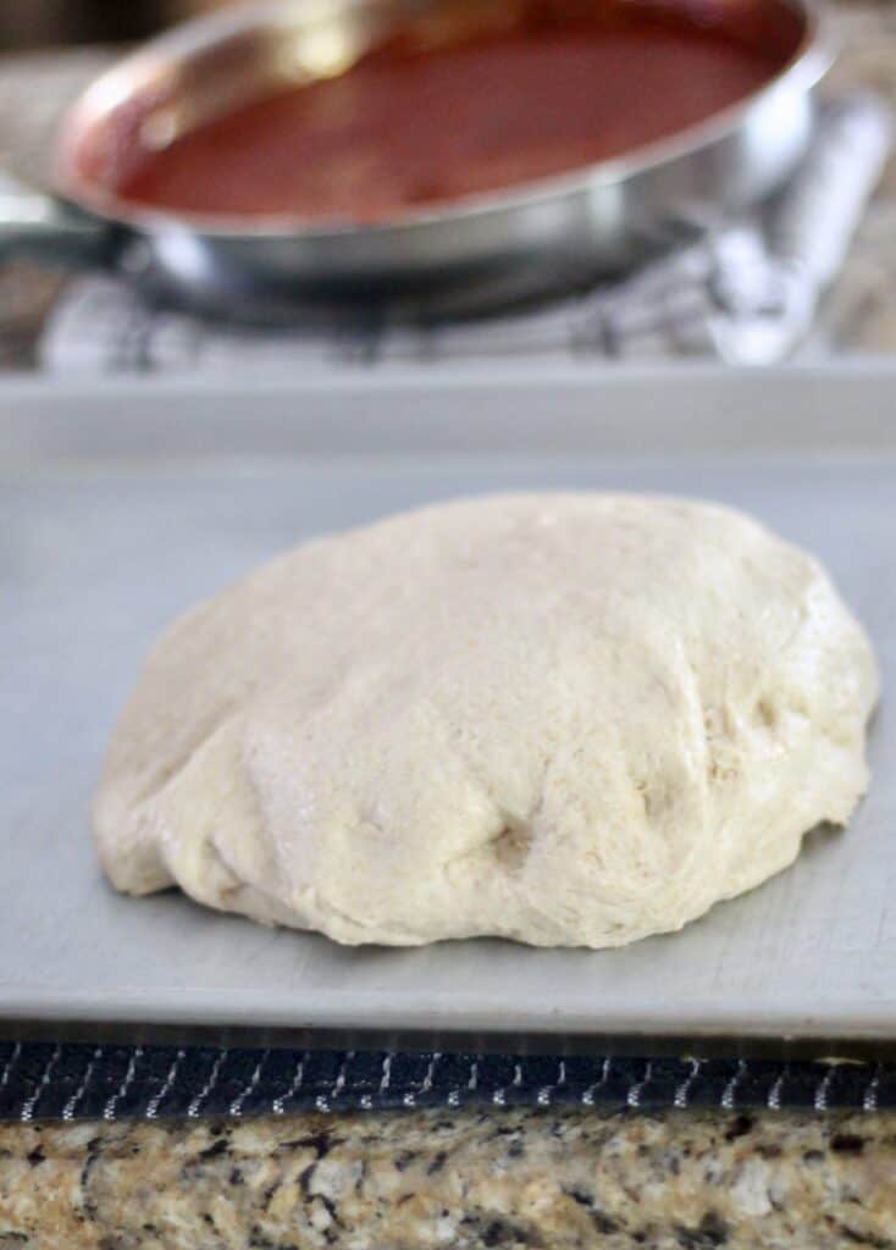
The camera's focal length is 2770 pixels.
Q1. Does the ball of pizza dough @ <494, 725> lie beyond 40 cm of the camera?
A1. Yes

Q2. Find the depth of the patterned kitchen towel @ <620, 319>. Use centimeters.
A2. 107.4 cm

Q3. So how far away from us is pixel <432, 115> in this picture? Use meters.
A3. 1.150 m

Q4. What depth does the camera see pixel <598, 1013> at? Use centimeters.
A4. 74.1 cm

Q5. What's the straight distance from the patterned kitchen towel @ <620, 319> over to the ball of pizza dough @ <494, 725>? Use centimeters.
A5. 32.4 cm

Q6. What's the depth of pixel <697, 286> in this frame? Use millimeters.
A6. 1084 mm

